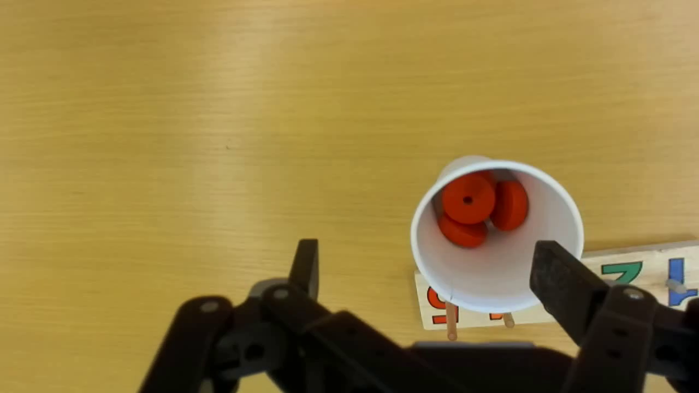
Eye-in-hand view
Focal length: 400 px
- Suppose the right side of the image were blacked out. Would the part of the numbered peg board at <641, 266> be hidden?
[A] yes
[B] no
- A
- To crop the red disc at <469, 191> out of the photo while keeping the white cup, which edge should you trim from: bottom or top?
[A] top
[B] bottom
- A
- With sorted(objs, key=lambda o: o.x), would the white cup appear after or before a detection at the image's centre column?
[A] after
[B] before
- A
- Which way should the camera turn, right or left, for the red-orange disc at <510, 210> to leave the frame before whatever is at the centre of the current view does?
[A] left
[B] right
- A
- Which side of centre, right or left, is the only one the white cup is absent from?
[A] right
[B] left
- B
